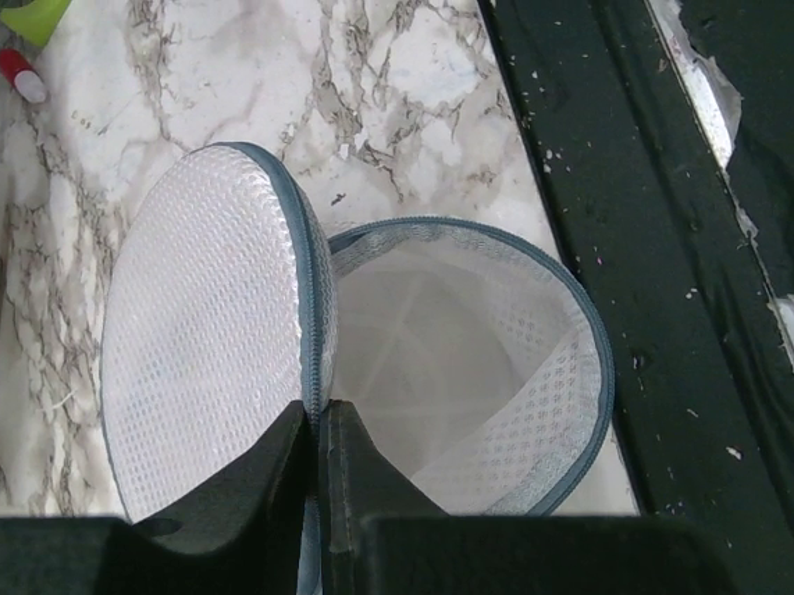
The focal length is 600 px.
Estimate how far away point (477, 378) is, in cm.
21.6
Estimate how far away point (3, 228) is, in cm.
43.0
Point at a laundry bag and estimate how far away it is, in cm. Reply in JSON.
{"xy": [248, 325], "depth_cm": 17.2}
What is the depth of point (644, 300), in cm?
23.4
